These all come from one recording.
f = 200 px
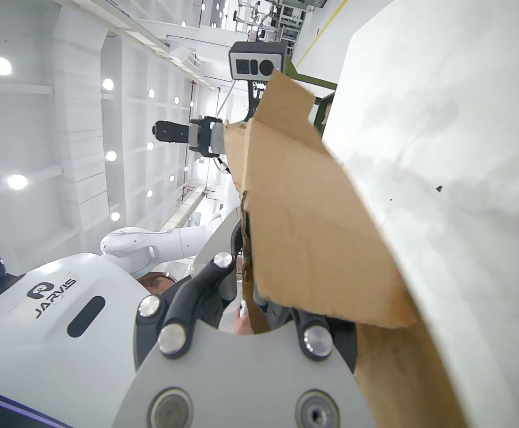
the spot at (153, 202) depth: 18.4 feet.
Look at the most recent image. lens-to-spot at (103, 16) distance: 9.8 feet.
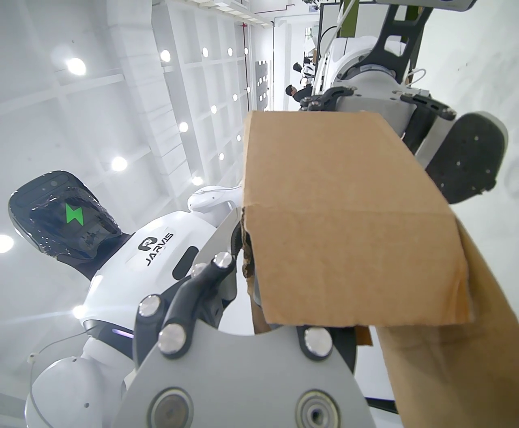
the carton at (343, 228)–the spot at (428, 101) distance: 0.5 feet.
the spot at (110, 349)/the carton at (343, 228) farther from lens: The spot at (110, 349).
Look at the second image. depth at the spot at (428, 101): 0.4 feet.
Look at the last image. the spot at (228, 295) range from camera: 0.3 feet.
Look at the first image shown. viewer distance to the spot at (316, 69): 9.3 feet.
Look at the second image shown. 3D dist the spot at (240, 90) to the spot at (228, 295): 23.7 feet.
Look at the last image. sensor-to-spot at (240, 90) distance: 20.6 feet.
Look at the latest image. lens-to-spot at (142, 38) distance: 11.8 feet.
